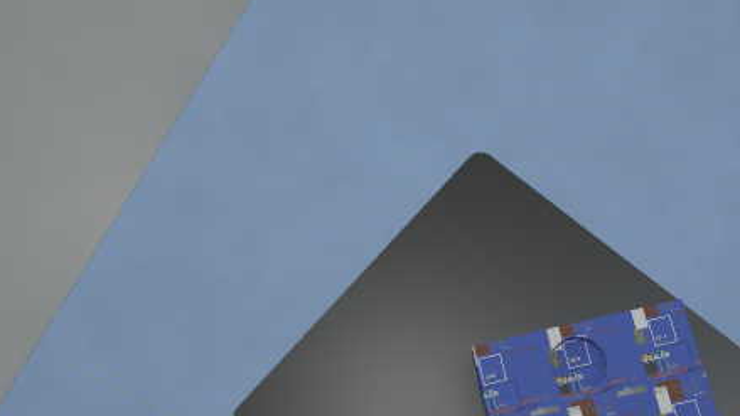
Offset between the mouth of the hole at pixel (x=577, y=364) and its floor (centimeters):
0.8
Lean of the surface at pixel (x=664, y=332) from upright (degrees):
90
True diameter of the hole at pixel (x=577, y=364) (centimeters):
3.8
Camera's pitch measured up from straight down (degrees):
22
